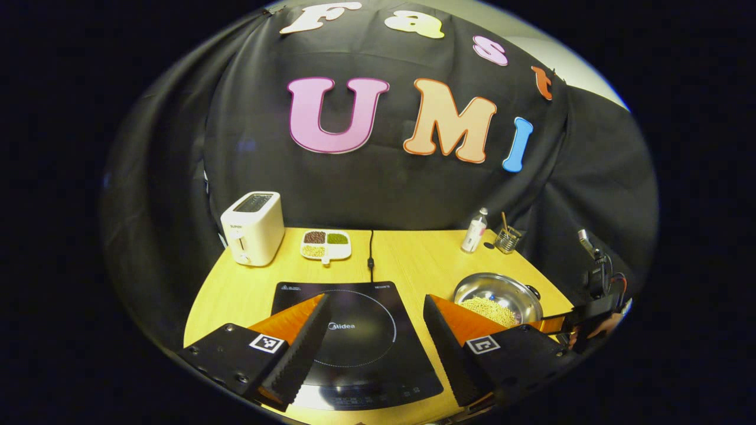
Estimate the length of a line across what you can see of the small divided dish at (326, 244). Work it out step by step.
Physical size ≈ 15.5 cm
Edges: (300, 246), (351, 247)
Size in pixels = √((351 − 300)² + (247 − 246)²) = 51 px
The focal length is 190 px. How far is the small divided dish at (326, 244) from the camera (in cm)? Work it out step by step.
Depth = focal length × physical size / size in pixels = 190 × 15.5 / 51 = 57.7 cm
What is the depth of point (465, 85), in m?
0.47
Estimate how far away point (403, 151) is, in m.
0.59
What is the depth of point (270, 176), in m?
0.56
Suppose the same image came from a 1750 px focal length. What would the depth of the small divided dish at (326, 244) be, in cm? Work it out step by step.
Depth = focal length × physical size / size in pixels = 1750 × 15.5 / 51 = 531.9 cm
